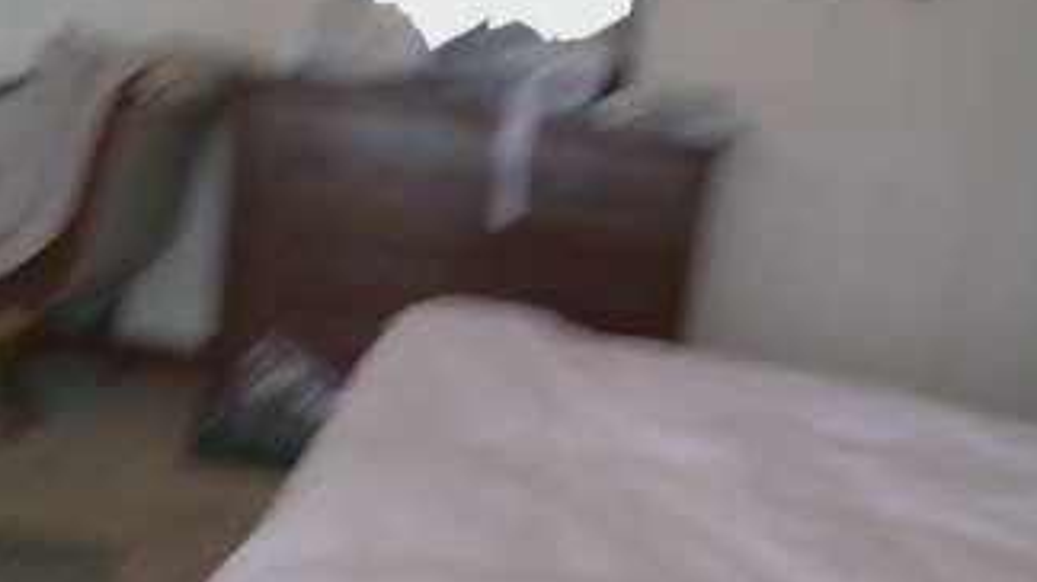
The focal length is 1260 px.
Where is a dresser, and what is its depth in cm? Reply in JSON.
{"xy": [363, 180], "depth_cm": 302.0}
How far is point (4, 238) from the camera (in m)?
2.735
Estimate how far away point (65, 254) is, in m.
2.739
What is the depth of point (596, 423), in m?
1.251
